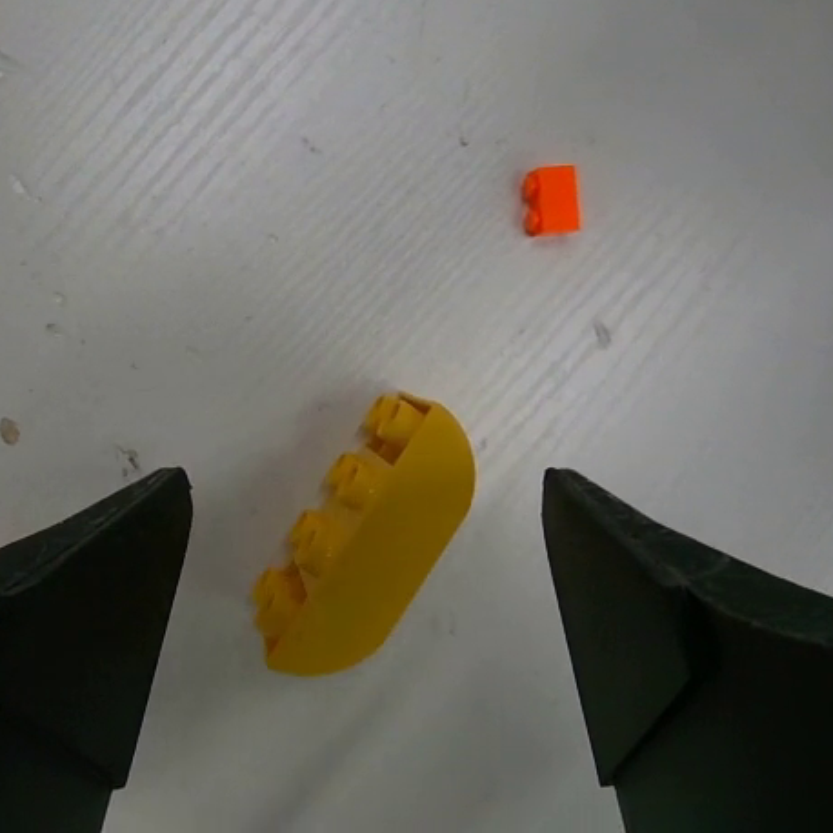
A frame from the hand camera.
sideways alignment to the tiny orange block seen at (551, 186) - Right by 45 millimeters
fingers to the tiny orange block seen at (551, 186) forward along the gripper's pointing direction - 67 millimeters
